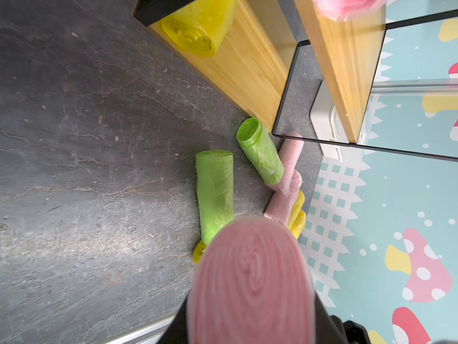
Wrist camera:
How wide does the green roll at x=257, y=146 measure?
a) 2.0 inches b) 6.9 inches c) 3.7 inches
a
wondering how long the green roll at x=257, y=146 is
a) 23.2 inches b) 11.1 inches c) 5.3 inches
c
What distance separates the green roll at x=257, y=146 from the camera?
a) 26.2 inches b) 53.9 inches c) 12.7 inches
c
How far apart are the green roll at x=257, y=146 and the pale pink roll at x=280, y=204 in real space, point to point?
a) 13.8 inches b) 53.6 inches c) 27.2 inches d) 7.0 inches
d
